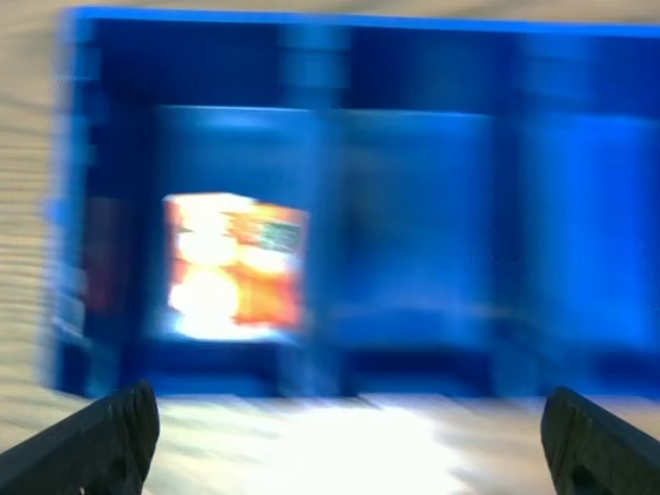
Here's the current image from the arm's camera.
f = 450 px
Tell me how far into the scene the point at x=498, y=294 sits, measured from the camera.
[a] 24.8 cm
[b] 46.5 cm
a
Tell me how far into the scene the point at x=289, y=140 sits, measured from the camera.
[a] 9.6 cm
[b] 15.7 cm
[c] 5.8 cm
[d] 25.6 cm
d
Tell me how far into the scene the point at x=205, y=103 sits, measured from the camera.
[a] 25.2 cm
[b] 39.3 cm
a
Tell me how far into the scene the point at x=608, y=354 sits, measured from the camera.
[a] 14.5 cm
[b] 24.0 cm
b
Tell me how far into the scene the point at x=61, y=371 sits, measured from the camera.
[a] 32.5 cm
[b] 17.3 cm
b
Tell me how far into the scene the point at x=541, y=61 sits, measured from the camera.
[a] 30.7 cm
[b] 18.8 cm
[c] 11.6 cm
b
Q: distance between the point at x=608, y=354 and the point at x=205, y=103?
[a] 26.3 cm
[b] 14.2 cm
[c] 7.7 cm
a
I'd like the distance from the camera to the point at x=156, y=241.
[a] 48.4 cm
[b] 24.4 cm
b
